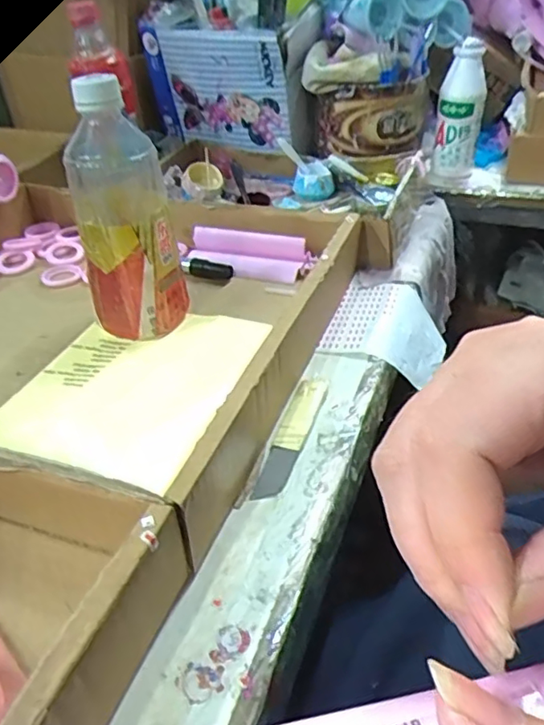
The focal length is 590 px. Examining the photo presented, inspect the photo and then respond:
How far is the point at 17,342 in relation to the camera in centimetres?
47.0

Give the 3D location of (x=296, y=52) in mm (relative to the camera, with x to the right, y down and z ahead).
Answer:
(28, -342, 648)

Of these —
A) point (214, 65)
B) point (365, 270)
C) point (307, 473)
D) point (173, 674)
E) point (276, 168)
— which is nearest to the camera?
point (173, 674)

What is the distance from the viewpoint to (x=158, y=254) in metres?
0.435

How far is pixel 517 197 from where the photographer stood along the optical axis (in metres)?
0.677

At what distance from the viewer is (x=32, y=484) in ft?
0.962

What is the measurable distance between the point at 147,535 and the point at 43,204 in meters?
0.497

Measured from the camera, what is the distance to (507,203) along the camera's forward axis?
2.236ft

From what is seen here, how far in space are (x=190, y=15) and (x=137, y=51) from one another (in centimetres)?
7.4

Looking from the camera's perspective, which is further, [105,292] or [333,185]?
[333,185]

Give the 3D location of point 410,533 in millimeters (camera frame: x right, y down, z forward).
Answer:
(33, 41, 143)

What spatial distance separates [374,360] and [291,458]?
11.7cm

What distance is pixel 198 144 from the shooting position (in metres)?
0.754

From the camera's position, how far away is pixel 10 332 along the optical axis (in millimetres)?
481

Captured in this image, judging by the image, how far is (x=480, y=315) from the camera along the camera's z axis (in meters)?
0.897

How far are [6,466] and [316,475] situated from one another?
0.172 meters

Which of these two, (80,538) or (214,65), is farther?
(214,65)

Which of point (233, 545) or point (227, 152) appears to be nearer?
point (233, 545)

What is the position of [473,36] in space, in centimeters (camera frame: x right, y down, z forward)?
(22.1, -35.7, 64.3)

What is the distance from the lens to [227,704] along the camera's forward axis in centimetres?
25.3

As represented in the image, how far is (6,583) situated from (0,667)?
1.86 inches

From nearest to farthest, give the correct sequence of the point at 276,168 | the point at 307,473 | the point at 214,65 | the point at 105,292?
the point at 307,473 < the point at 105,292 < the point at 214,65 < the point at 276,168

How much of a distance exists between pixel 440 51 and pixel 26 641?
0.747 metres
